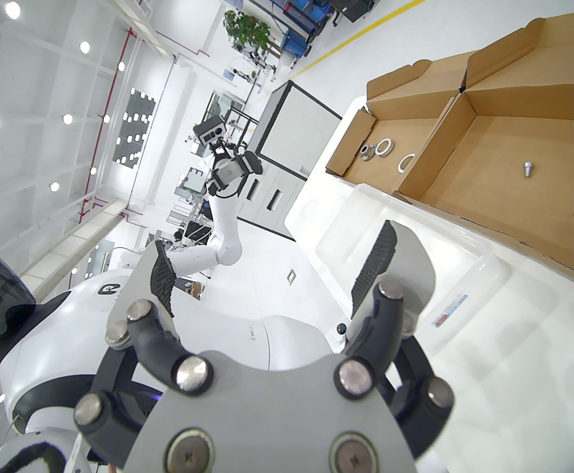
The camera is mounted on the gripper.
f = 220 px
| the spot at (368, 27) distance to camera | 7.9 ft |
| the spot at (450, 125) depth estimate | 1.3 ft |
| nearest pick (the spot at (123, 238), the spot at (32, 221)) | the spot at (32, 221) |
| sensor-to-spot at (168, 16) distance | 14.0 ft |
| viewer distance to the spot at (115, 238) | 18.5 ft |
